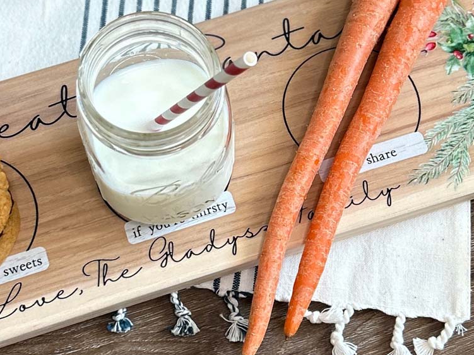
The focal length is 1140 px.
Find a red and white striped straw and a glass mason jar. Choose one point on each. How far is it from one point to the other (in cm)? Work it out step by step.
Red and white striped straw: pixel (206, 89), depth ≈ 52.5 cm
Glass mason jar: pixel (163, 153), depth ≈ 56.1 cm
Difference across the image ≈ 3.4 cm
Depth difference = 56.1 - 52.5 = 3.6 cm
Total distance = √(difference across the image² + depth difference²) = √(3.4² + 3.6²) = 5.0 cm
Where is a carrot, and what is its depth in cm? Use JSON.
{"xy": [325, 126], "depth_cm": 63.8}
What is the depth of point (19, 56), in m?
0.725
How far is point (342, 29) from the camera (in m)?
0.669
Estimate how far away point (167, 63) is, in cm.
59.2
